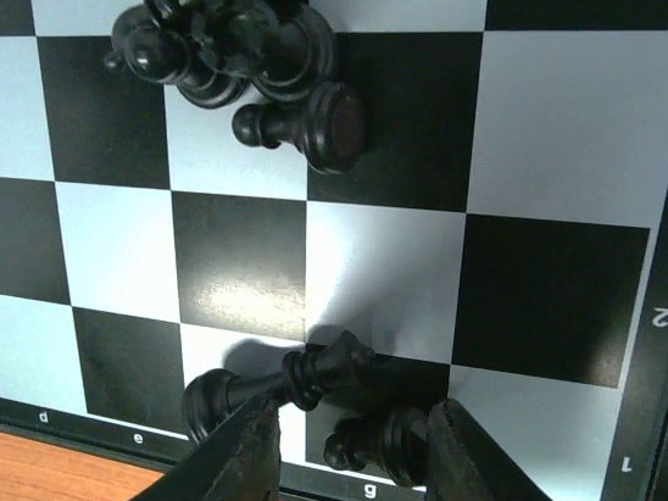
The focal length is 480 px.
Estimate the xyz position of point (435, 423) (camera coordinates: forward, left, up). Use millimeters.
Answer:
(88, -19, -33)

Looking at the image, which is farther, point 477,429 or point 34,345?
point 34,345

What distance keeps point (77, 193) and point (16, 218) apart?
0.021 meters

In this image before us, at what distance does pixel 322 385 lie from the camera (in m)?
0.099

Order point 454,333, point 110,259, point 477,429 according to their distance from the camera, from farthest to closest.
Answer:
point 110,259
point 454,333
point 477,429

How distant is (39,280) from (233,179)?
6.3cm

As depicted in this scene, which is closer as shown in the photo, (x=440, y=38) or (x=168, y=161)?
(x=440, y=38)

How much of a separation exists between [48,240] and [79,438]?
0.057 m

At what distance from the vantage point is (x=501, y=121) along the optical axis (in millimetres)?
83

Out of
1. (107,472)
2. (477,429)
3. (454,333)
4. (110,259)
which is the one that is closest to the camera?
(477,429)

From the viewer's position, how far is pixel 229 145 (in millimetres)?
99

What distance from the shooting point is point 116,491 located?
0.523 ft

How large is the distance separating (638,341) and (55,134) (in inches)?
5.14

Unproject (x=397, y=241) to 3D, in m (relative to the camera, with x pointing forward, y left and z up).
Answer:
(0.094, -0.013, 0.002)

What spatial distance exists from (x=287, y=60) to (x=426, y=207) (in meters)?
0.036

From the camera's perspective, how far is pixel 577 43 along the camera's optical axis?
0.077 m

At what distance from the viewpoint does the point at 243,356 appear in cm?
11.2

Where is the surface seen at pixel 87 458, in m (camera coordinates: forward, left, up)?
(0.160, 0.082, -0.069)

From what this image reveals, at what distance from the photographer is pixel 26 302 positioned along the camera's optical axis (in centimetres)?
12.8

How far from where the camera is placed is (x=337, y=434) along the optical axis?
108mm

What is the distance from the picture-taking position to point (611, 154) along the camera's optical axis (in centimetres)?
7.9

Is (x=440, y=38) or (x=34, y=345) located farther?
(x=34, y=345)
